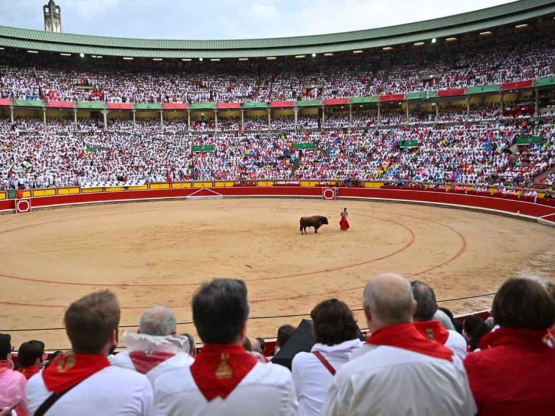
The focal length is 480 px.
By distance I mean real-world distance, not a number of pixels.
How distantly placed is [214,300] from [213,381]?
453mm

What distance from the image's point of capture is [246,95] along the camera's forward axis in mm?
58111

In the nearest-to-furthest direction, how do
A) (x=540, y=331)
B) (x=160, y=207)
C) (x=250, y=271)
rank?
(x=540, y=331) → (x=250, y=271) → (x=160, y=207)

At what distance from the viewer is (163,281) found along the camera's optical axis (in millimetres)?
14251

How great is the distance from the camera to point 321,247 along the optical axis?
19.1 meters

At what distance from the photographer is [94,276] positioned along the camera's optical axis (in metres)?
14.8

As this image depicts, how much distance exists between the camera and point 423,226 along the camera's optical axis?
79.2ft

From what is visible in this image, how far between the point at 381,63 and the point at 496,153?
2301cm

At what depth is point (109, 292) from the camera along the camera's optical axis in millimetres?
3336

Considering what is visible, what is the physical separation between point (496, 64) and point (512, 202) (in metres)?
26.3

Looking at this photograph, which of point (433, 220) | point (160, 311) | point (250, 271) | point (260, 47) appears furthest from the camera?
point (260, 47)

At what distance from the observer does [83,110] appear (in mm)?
52185

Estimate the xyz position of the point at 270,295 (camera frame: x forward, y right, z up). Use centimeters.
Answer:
(1283, -20, -234)

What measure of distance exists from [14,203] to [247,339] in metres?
32.4

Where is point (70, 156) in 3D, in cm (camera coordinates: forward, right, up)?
(4457, -1966, 489)

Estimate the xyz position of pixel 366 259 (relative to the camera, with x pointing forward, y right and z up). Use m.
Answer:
(16.87, 3.10, -1.80)

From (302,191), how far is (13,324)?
30610 mm

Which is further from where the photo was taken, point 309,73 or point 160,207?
point 309,73

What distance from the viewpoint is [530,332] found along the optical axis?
2.81 metres

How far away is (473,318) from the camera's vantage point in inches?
240

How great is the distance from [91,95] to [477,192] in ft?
138

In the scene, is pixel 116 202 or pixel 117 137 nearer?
pixel 116 202

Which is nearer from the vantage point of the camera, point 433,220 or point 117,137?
point 433,220
